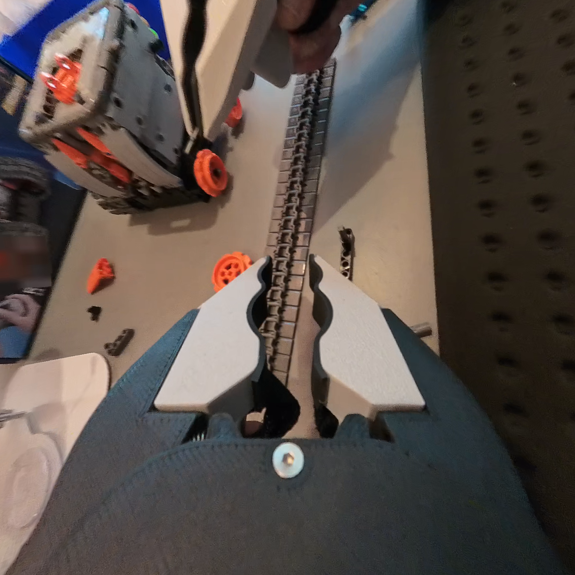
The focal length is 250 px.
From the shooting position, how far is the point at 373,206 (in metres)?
0.190

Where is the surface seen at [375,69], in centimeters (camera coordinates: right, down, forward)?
(7.7, -19.2, 21.9)

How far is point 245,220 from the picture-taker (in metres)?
0.233

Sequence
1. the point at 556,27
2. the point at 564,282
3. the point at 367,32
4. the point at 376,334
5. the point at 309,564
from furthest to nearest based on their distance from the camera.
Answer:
the point at 367,32
the point at 556,27
the point at 564,282
the point at 376,334
the point at 309,564

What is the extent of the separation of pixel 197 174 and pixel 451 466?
0.245 meters

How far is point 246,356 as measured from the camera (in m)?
0.076

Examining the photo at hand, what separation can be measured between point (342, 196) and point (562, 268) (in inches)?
5.40

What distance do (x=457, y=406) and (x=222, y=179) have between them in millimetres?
245

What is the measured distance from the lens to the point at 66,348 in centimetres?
28.4

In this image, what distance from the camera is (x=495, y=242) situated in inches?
5.40

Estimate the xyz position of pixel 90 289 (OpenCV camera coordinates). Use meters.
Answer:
(-0.220, 0.001, 0.284)

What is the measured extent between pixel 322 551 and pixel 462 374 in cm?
12.7

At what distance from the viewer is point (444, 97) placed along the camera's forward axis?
6.69 inches

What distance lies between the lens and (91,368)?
257 millimetres

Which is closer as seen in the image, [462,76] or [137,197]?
[462,76]

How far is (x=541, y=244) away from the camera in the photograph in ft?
0.424

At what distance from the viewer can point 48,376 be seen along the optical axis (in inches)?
10.96

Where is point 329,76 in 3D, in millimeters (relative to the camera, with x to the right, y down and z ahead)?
(39, -198, 233)

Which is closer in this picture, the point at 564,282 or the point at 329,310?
the point at 329,310

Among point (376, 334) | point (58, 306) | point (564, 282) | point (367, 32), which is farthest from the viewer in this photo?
point (58, 306)

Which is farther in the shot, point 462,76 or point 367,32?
point 367,32

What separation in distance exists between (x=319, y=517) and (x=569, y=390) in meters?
0.141

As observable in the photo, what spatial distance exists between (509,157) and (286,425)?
0.210 meters
